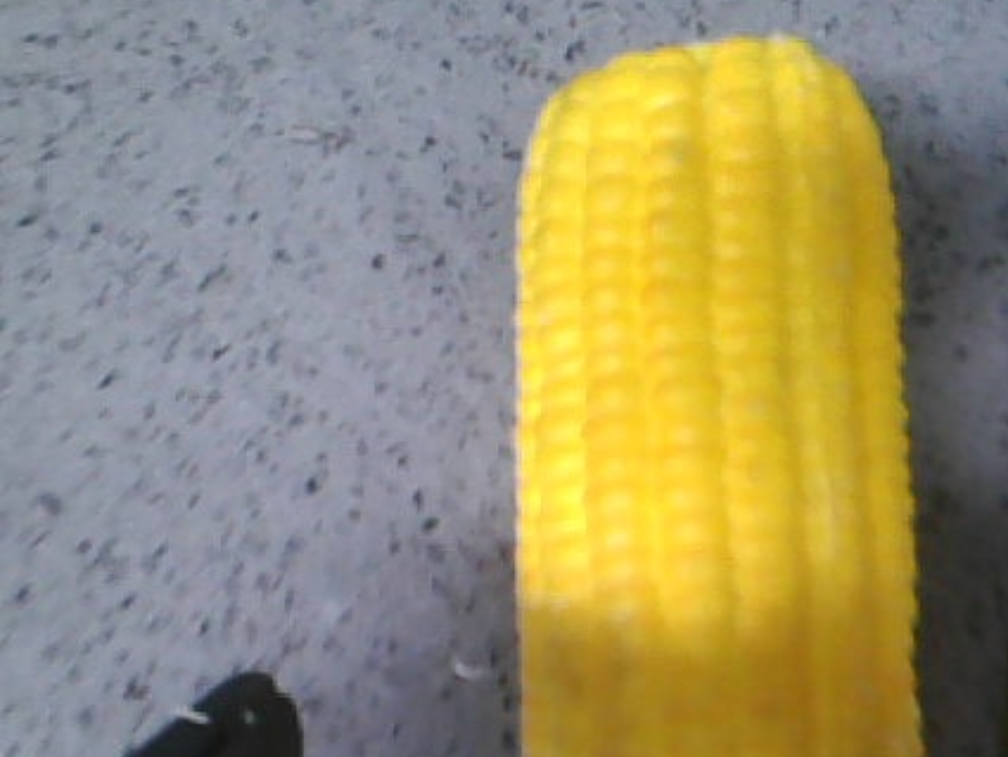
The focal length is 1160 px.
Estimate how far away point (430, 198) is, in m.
0.185
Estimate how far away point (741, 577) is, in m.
0.129
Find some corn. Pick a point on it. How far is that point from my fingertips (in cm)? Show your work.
Where the fingertips would meet: at (667, 751), depth ≈ 11.7 cm
Corn: at (719, 532), depth ≈ 13.1 cm
Forward = object depth − fingertip depth = 13.1 − 11.7 = 1.4 cm
Right of the fingertips ≈ 0.6 cm
Down from the fingertips ≈ -2.0 cm
Total distance = √(forward² + right² + down²) = √(1.4² + 0.6² + (-2.0)²) = 2.5 cm
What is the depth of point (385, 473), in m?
0.176
